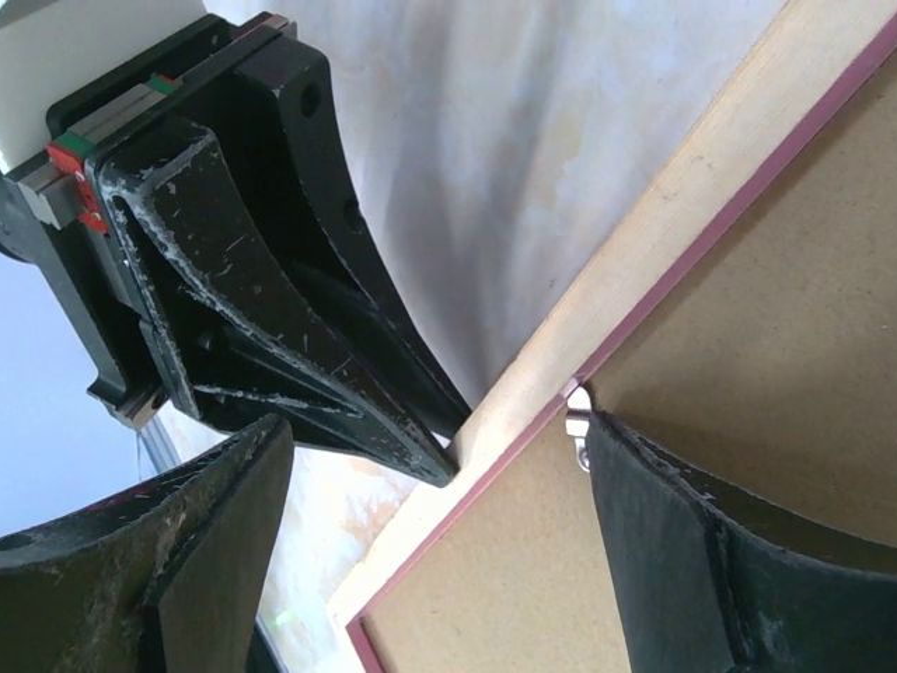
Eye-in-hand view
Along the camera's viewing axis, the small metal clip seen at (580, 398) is 15.0 cm out.
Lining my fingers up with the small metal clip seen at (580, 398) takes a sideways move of 3.5 cm to the right.
